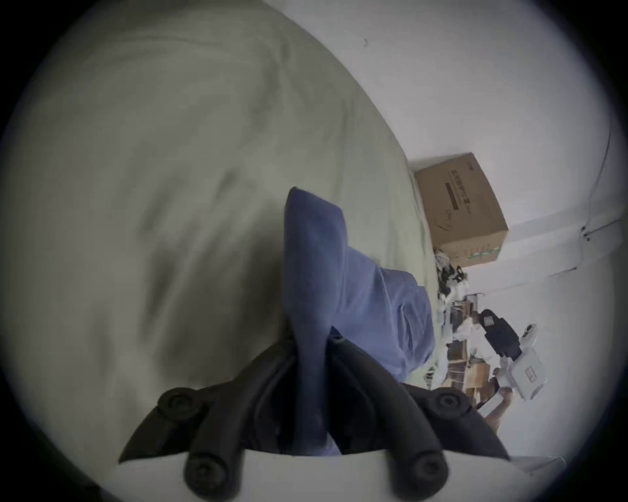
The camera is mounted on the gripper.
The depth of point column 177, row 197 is 8.7 centimetres.
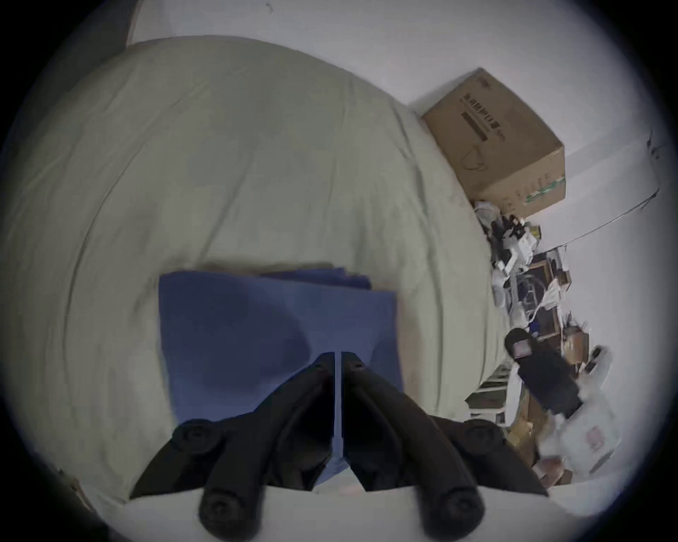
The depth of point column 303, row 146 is 25.7 centimetres.
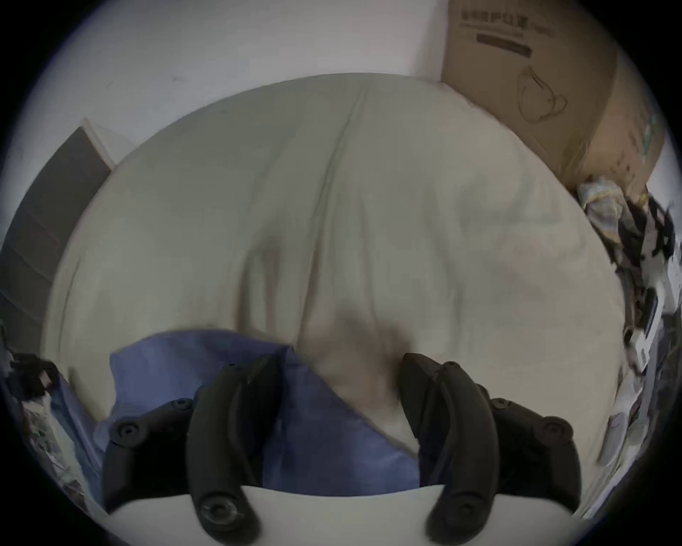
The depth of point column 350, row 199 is 14.4 centimetres.
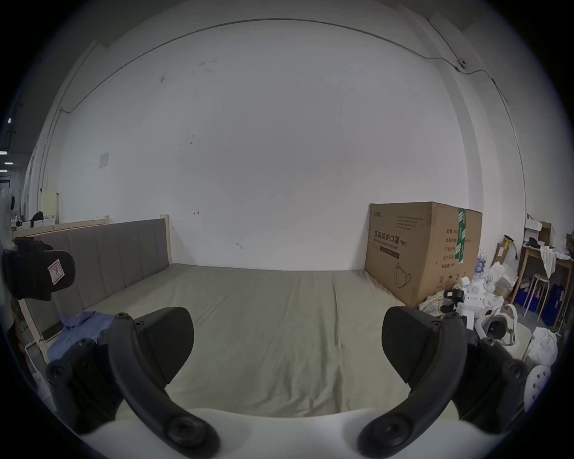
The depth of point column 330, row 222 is 114.4 centimetres.
